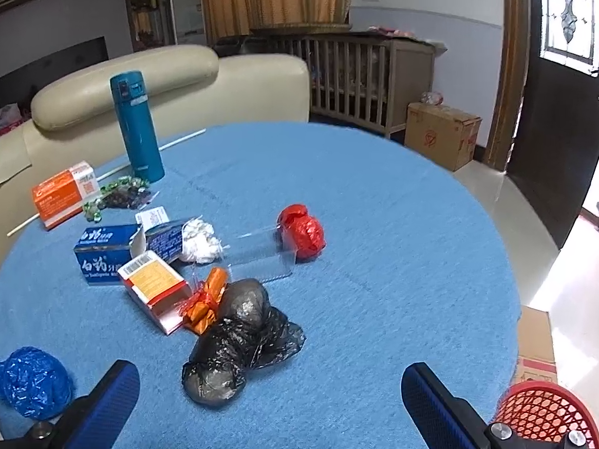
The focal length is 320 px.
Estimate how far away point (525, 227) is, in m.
1.386
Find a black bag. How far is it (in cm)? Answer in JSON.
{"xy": [237, 345], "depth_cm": 24.7}
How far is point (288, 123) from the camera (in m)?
0.783
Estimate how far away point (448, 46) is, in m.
1.647
